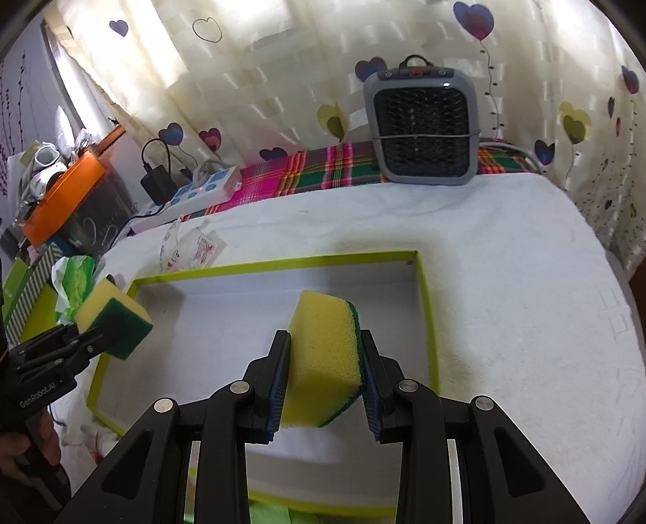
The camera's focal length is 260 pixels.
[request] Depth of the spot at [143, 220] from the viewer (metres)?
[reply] Approximately 0.398 metres.
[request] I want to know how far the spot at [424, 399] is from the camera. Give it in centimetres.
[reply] Approximately 6.7 centimetres.
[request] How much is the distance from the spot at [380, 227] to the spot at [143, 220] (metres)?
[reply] Approximately 0.431 metres.
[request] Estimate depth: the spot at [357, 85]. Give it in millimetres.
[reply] Approximately 292 millimetres.
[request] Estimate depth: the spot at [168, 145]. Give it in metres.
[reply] Approximately 0.359 metres.
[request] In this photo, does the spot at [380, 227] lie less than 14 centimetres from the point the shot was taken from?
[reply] No.
